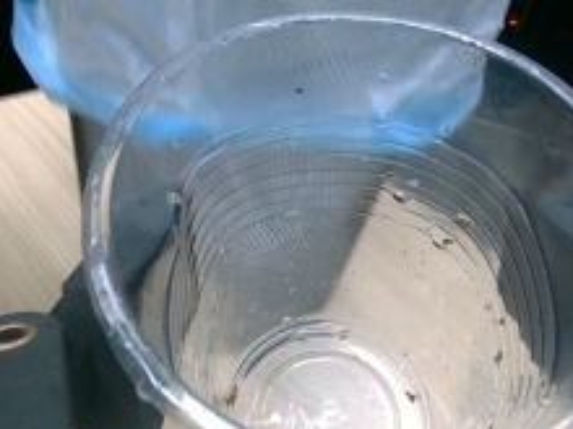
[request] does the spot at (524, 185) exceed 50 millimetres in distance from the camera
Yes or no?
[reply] Yes
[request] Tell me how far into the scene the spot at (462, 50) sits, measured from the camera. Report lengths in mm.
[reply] 103 millimetres
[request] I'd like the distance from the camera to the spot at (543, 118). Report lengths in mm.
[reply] 98 millimetres
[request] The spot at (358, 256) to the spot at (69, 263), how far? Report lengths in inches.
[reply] 12.1 inches
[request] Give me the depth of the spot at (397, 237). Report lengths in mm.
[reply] 154 millimetres
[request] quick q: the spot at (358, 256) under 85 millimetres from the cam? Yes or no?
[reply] No
